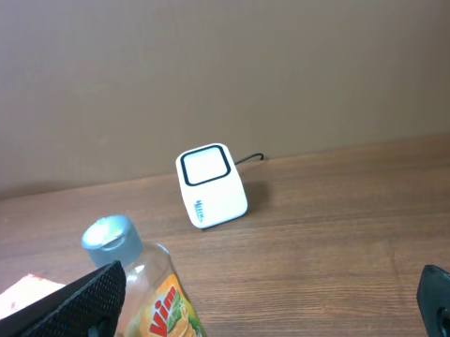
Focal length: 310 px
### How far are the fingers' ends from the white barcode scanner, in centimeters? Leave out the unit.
36.4

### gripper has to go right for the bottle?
No

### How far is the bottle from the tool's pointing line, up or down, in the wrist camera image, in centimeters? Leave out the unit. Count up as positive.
-10.5

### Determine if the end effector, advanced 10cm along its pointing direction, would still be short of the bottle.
No

